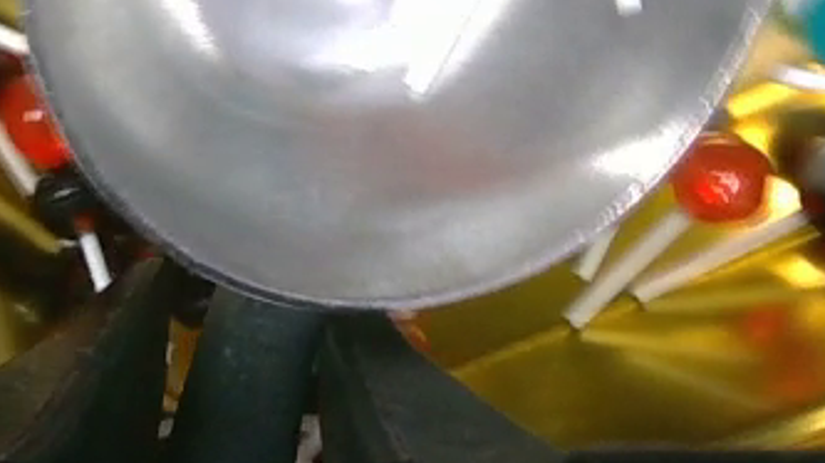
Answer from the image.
Is the gold tin at (756,357) right of the gripper or left of it? Reply in plain English.
Horizontally, the gold tin at (756,357) is offset from the gripper to the right.

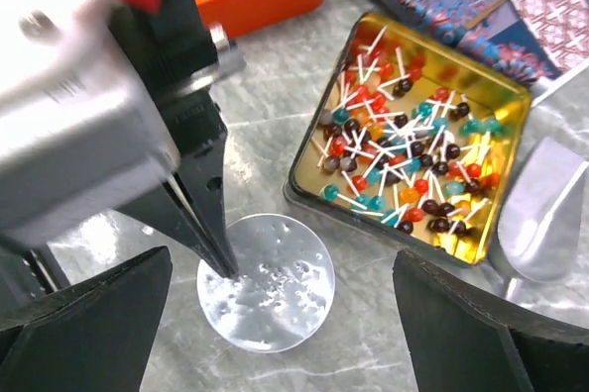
Is the gold tin at (494,95) right of the gripper or left of it? Reply in plain English.
Horizontally, the gold tin at (494,95) is offset from the gripper to the right.

